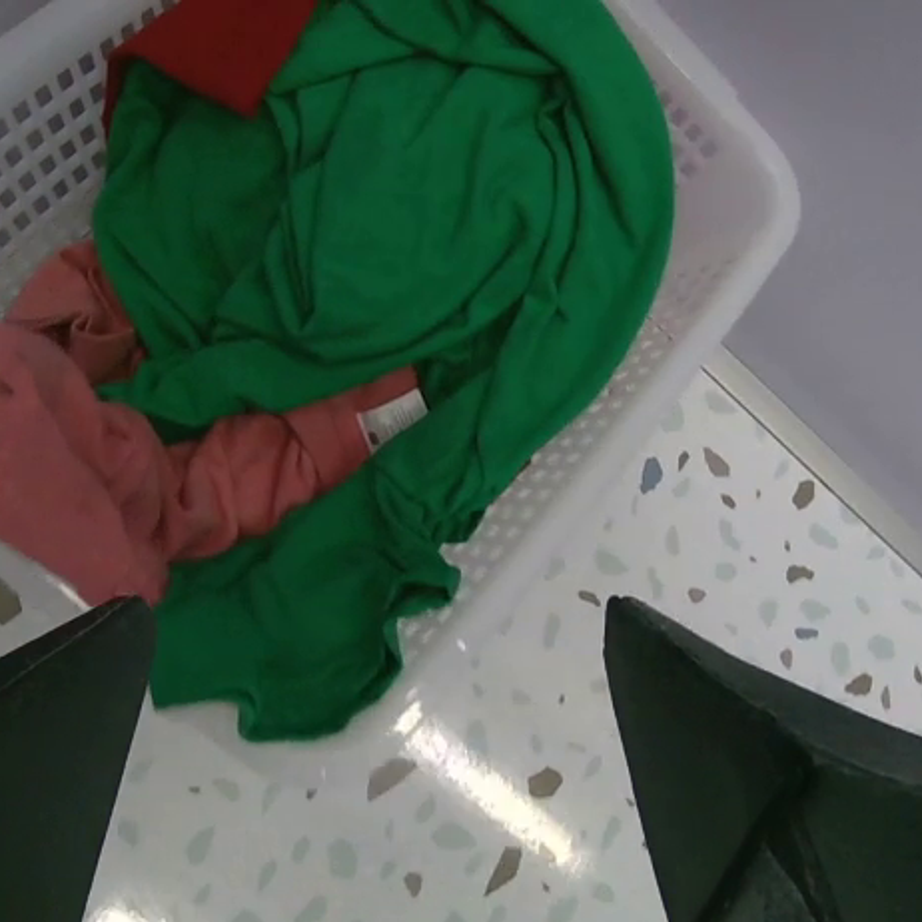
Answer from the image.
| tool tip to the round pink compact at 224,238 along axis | Not in this picture |
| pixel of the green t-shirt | 408,218 |
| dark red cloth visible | Yes |
